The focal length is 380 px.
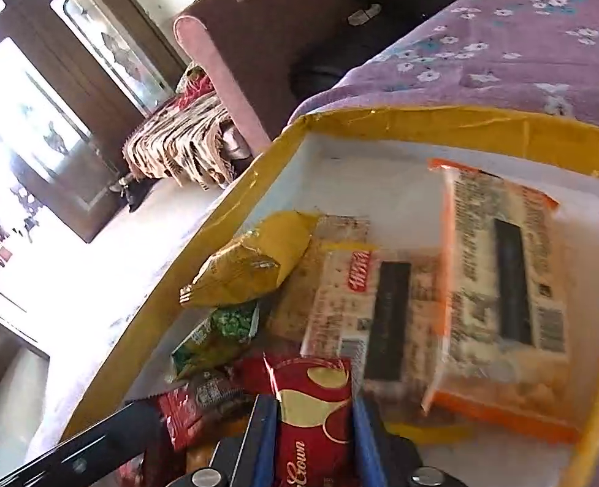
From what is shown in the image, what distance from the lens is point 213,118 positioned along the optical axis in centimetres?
169.6

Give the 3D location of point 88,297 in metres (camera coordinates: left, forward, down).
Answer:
(1.340, 2.112, 0.289)

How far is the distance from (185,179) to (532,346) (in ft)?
6.915

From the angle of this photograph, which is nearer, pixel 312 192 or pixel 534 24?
pixel 312 192

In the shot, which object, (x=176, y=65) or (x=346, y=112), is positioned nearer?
(x=346, y=112)

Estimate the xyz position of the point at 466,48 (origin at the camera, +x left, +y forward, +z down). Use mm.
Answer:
(-176, 346, -222)

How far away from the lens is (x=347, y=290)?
168 millimetres

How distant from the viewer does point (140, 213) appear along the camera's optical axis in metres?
2.448

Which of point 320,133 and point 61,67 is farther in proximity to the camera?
point 61,67

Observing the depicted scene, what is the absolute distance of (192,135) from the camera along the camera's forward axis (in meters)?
1.703

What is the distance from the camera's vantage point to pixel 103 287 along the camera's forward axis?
2.070m

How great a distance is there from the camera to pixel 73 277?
246.2 cm

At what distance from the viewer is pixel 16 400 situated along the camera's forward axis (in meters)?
1.888

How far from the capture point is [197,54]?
116.2 centimetres

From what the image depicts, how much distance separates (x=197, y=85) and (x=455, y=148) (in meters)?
2.277

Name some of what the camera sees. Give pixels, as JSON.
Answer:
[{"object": "Golden Crown candy", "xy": [316, 470]}]

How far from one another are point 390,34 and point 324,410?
1424mm

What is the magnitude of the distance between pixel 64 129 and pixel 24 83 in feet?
1.764
